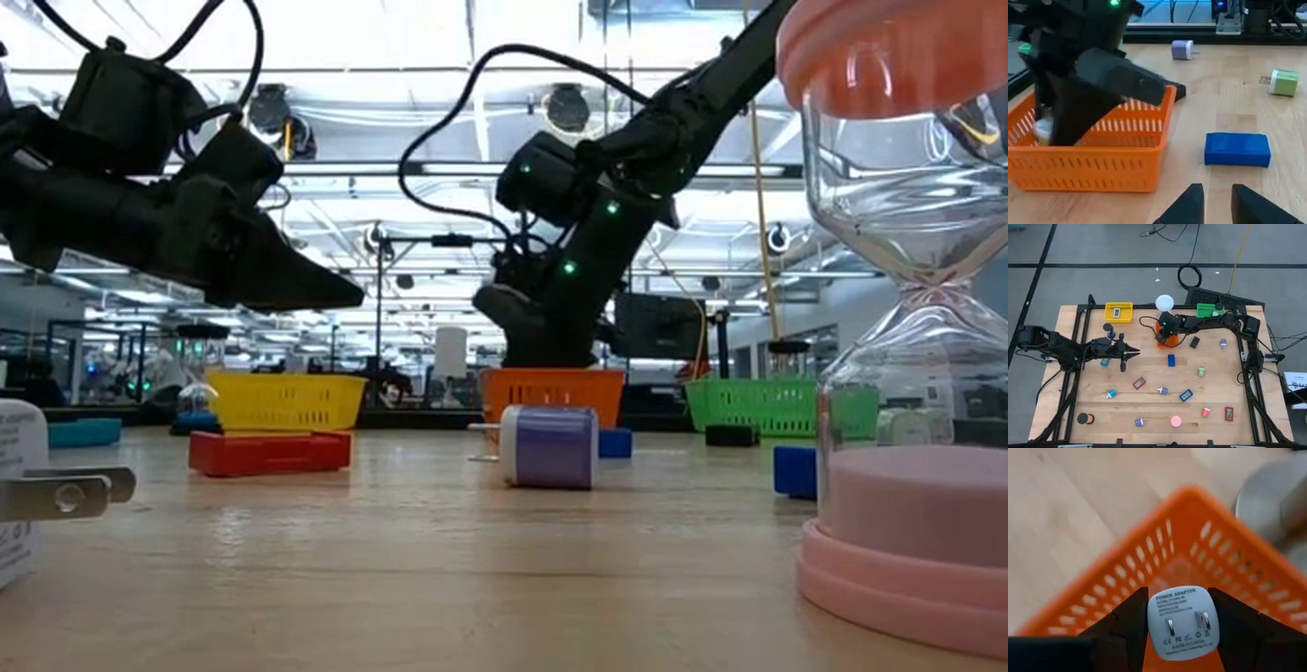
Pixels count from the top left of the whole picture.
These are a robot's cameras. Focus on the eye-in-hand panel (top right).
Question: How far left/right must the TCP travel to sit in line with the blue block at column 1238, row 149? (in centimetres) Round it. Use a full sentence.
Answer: The off-center distance of the blue block at column 1238, row 149 from the gripper centerline is 4 centimetres to the right.

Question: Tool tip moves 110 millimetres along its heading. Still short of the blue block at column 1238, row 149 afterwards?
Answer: yes

